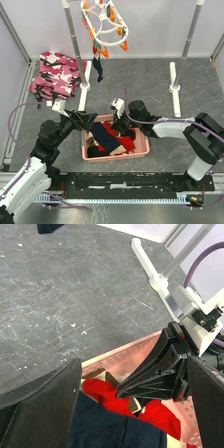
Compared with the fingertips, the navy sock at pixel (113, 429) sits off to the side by 0.03 m to the left.
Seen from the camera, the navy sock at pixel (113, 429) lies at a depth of 0.28 m.
